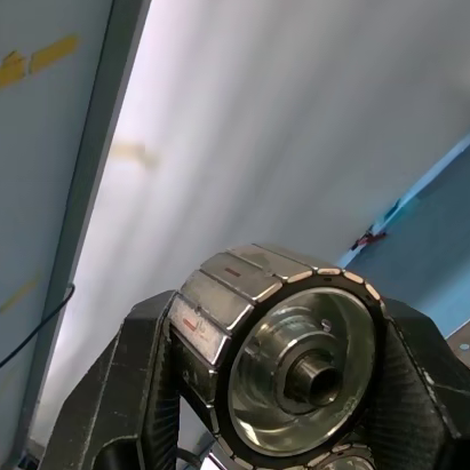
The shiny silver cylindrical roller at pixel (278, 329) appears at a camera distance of 7.3 cm.
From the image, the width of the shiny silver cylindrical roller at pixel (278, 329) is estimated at 3.7 cm.
